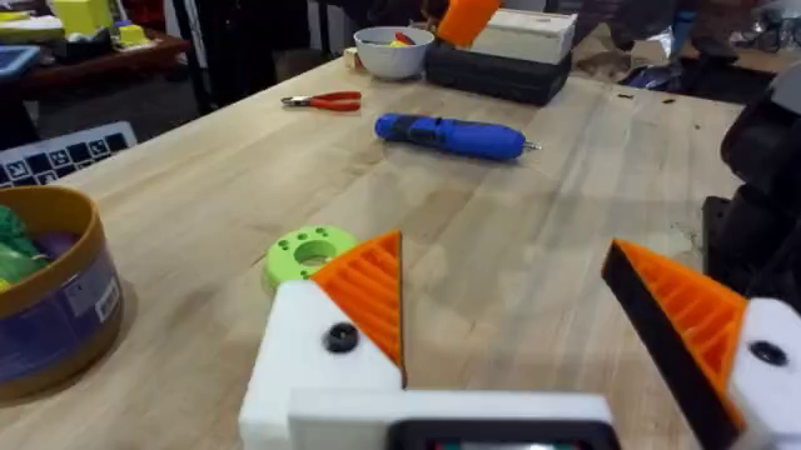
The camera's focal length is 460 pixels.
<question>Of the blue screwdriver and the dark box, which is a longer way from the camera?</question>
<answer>The dark box.</answer>
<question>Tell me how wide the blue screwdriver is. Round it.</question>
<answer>5 cm.</answer>
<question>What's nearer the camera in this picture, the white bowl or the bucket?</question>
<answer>The bucket.</answer>
